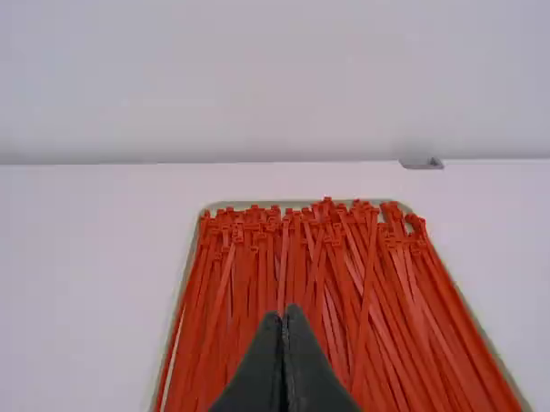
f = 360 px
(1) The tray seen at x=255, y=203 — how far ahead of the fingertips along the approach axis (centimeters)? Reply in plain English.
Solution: Still 33.2 cm.
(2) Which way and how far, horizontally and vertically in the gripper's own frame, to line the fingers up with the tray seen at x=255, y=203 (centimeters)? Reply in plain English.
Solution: Shift 3.3 cm to the left and 13.3 cm down.
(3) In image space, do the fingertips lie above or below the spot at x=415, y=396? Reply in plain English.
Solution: In the camera image, the fingertips are above the spot at x=415, y=396.
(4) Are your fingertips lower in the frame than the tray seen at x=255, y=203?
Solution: Yes.
